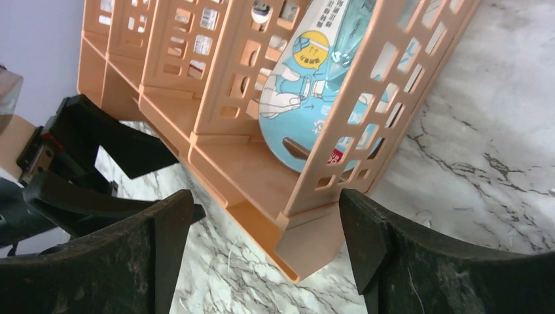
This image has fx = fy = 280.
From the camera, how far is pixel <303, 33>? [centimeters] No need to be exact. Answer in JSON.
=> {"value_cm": 18}
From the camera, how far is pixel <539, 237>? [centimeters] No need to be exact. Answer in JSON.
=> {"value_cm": 14}
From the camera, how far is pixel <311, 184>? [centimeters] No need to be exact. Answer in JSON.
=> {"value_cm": 13}
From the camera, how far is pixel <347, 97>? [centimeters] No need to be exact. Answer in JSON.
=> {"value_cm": 11}
